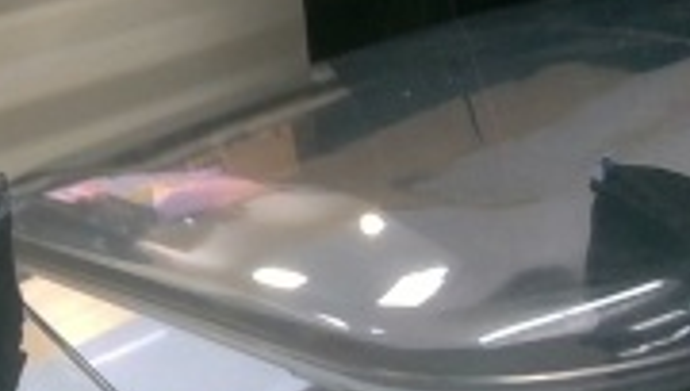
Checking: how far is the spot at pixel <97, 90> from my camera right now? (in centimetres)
Its depth is about 152.2 centimetres.
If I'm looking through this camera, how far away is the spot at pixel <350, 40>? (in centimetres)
Somewhere near 144.5 centimetres.
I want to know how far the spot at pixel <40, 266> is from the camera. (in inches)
Its depth is about 5.7 inches.
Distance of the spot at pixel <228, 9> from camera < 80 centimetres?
No
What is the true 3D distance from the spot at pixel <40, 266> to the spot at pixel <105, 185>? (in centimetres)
Approximately 3.4 centimetres.
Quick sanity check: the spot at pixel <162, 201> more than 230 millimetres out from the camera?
No
